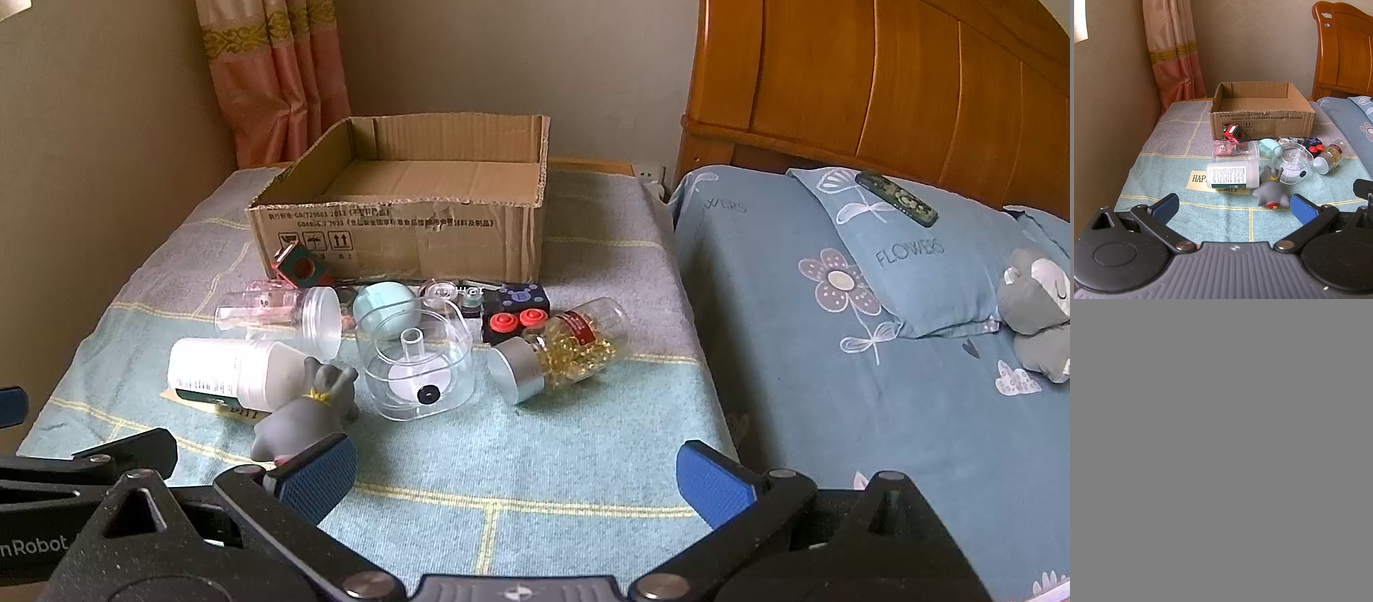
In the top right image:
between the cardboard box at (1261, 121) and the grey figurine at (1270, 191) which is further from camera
cardboard box
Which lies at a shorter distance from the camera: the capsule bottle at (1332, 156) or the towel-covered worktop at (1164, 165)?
capsule bottle
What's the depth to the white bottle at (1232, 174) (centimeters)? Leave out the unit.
26.1
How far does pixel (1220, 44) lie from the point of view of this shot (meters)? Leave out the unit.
0.916
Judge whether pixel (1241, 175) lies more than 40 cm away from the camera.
no
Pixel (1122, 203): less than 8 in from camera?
no
